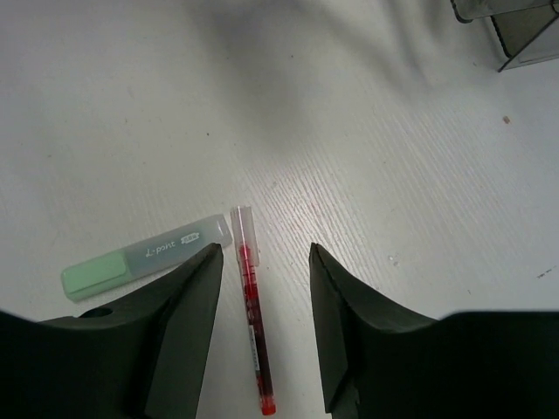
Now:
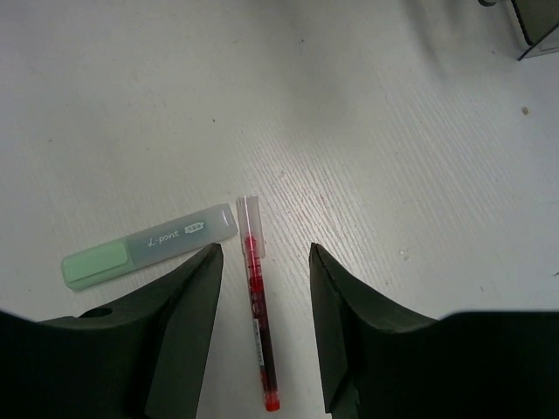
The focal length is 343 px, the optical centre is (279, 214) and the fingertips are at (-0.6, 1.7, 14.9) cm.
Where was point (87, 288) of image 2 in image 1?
[87, 298]
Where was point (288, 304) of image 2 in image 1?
[282, 311]
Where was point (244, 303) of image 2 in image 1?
[239, 310]
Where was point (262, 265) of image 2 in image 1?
[256, 273]
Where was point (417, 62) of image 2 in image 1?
[401, 75]
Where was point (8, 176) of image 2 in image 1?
[8, 191]
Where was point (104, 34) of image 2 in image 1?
[100, 52]
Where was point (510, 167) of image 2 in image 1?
[493, 173]
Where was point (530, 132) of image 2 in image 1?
[511, 140]
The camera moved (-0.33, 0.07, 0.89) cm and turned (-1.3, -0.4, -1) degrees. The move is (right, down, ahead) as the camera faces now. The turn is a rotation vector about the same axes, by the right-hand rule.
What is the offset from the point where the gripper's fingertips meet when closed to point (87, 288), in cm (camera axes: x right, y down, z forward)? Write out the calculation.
Match in image 1: (87, 298)
Lens distortion: small
With the camera's turn undone = (87, 298) rotated by (1.3, 0.4, 1) degrees = (90, 286)
Disparity in x = 90 - 87 = 3 px, too small to triangulate
Depth by eye: about 23.1 cm
Right of the camera: about -13.1 cm
Down from the camera: about 5.0 cm
From the fingertips = (right, down, depth) - fingertips = (-13.1, 5.0, 23.1) - (-0.6, 1.7, 14.9) = (-12.5, 3.3, 8.2) cm
Between the fingers? no
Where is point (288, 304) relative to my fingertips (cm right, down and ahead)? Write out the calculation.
Match in image 1: (282, 311)
Lens distortion: small
With the camera's turn undone = (282, 311) rotated by (1.3, 0.4, 1) degrees = (283, 303)
Disparity in x = 283 - 288 = -5 px, too small to triangulate
Depth by eye: about 23.4 cm
Right of the camera = (x - centre x) * depth / focal length = (288 - 279) * 23.4 / 343 = 0.6 cm
Down from the camera = (y - centre y) * depth / focal length = (304 - 214) * 23.4 / 343 = 6.1 cm
From the fingertips = (right, down, depth) - fingertips = (0.6, 6.1, 23.4) - (-0.6, 1.7, 14.9) = (1.2, 4.4, 8.5) cm
Between the fingers? no
